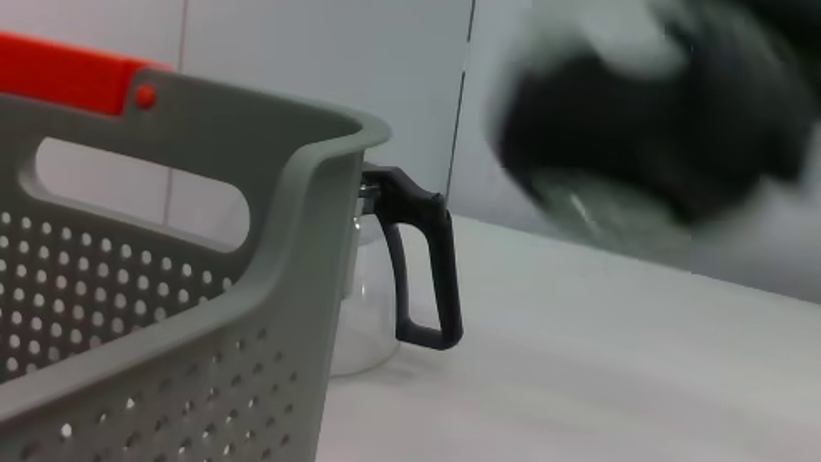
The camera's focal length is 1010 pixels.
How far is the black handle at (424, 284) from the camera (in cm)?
60.6
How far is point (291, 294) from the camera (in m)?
0.299
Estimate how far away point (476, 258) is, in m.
0.855
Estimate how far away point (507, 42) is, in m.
0.975
